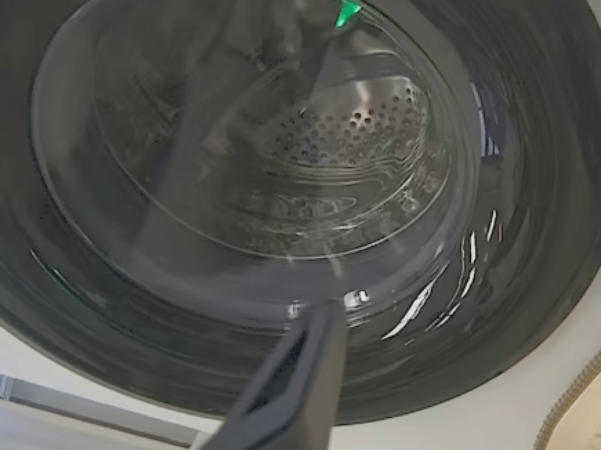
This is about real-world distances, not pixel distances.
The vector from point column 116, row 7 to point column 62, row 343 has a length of 25.7 centimeters.
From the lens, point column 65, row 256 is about 53.5 centimeters away.
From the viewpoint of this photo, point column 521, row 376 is 58.4 centimeters away.
